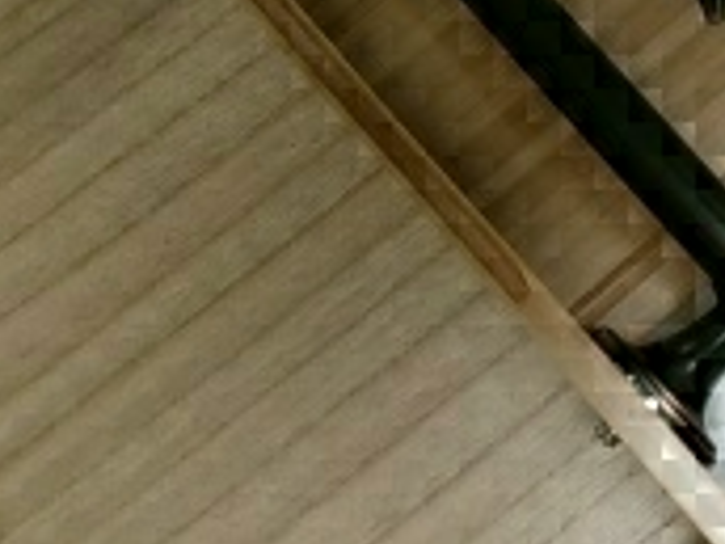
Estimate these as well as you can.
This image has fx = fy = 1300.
<question>From this vantage point, how far off is pixel column 52, row 44? Reply in plain English.</question>
<answer>0.476 meters, roughly.</answer>
<question>From the camera, how far is pixel column 35, row 99? Reply in plain English.</question>
<answer>It's roughly 0.476 meters from the lens.</answer>
<question>Report the depth value at pixel column 301, row 347. Reply in plain English.</question>
<answer>It's about 0.453 meters away.</answer>
<question>distance camera pixel column 86, row 132
Reply in plain English.</question>
<answer>It's 0.471 meters away.</answer>
